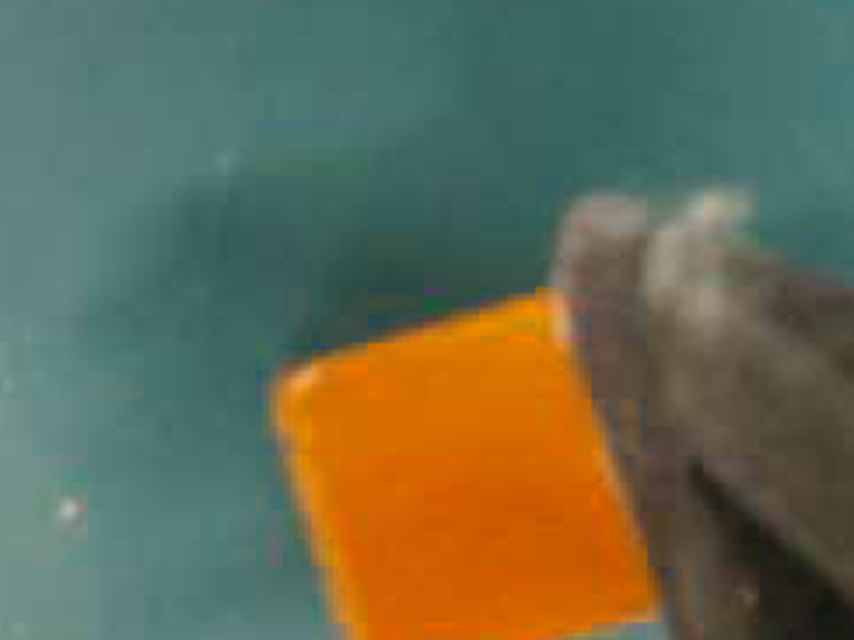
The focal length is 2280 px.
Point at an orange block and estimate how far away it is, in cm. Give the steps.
Position in the image: (460, 487)
Opposite edges: (312, 542), (605, 448)
Apparent span = √((605 − 312)² + (542 − 448)²) = 308 px
Real span ≈ 2.1 cm
Distance from the camera = focal length × real span / apparent span = 2280 × 2.1 / 308 = 15.5 cm
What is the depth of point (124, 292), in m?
0.178
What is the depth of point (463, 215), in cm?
17.7
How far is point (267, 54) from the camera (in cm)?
17.8
